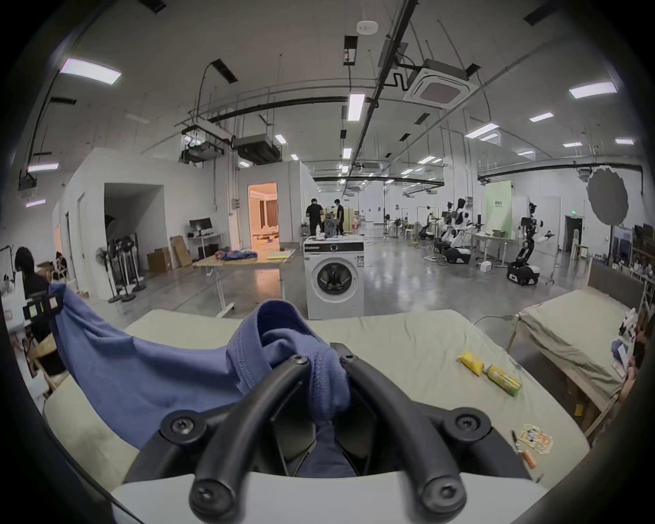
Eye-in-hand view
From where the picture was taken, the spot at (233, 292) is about 2.92 m away.
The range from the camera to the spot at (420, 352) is 0.68 m.
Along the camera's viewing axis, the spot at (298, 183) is 6.38 m out.
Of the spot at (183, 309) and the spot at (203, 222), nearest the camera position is the spot at (183, 309).
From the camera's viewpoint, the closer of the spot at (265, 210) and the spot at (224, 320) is the spot at (224, 320).
